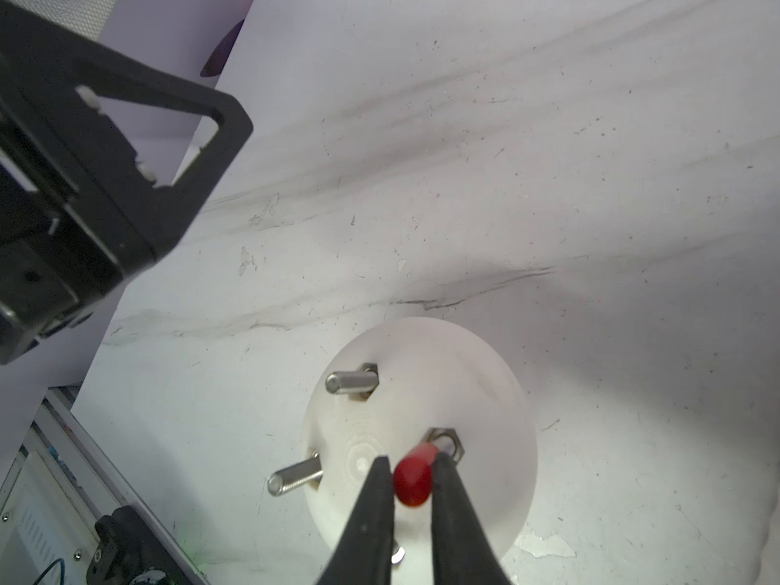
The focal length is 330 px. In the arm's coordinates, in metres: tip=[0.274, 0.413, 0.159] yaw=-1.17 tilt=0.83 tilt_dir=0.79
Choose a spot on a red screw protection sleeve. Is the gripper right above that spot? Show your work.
Red screw protection sleeve: at (413, 480)
Where the gripper would land: (410, 472)
Error right in the picture ≈ 0.004 m
Error up in the picture ≈ 0.000 m
Picture right, in the arm's axes = (cos(yaw), sin(yaw)) = (cos(-1.17), sin(-1.17)) = (0.390, -0.921)
Picture up, in the arm's axes = (-sin(yaw), cos(yaw)) = (0.921, 0.390)
Move = error right * picture right + error up * picture up = 0.004 * (0.390, -0.921) + 0.000 * (0.921, 0.390) = (0.002, -0.004) m
New position = tip + move = (0.274, 0.413) + (0.002, -0.004) = (0.276, 0.409) m
Length of the move = sqrt(0.002^2 + (-0.004)^2) = 0.004 m
Lined up (within 0.02 m)? 0.004 < 0.02, so yes
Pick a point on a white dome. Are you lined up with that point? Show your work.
White dome: at (477, 395)
Where the gripper would land: (410, 472)
Error right in the picture ≈ 0.013 m
Error up in the picture ≈ 0.020 m
Picture right, in the arm's axes = (cos(yaw), sin(yaw)) = (cos(-1.17), sin(-1.17)) = (0.390, -0.921)
Picture up, in the arm's axes = (-sin(yaw), cos(yaw)) = (0.921, 0.390)
Move = error right * picture right + error up * picture up = 0.013 * (0.390, -0.921) + 0.020 * (0.921, 0.390) = (0.023, -0.004) m
New position = tip + move = (0.274, 0.413) + (0.023, -0.004) = (0.297, 0.409) m
Length of the move = sqrt(0.023^2 + (-0.004)^2) = 0.023 m
Lined up (within 0.02 m)? 0.023 >= 0.02, so no
